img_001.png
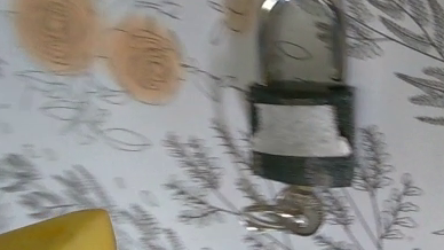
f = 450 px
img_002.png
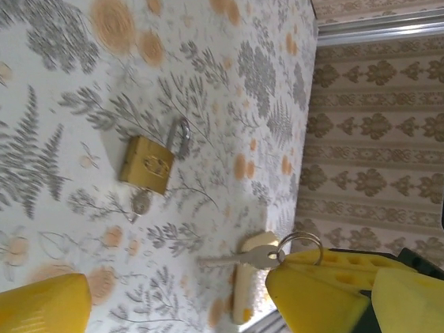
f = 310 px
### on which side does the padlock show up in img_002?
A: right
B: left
B

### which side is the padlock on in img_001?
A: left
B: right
B

